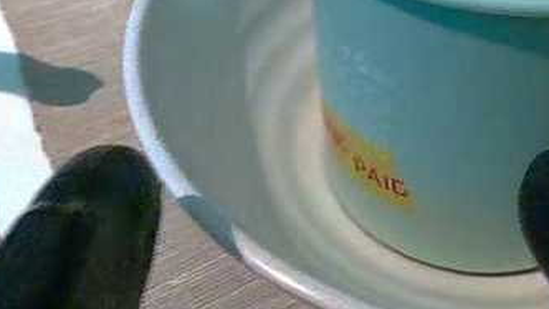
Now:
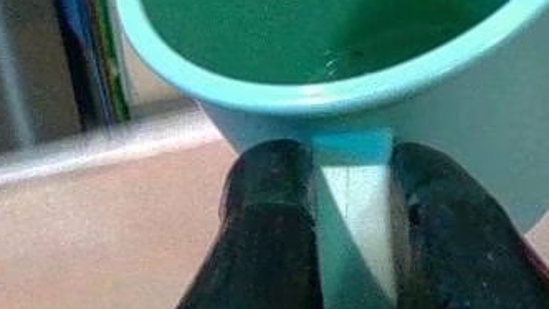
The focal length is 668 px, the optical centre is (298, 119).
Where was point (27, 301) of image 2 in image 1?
out of view
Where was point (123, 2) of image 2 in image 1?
moved
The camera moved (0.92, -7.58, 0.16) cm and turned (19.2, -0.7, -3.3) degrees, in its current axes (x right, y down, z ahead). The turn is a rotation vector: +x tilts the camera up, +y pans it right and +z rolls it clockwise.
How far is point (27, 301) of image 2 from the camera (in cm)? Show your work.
Same point in image 1: out of view, so can't triangulate
Depth ~ 31.5 cm
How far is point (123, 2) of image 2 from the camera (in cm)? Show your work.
Same point in image 1: it moved, so can't triangulate
Depth ~ 11.1 cm
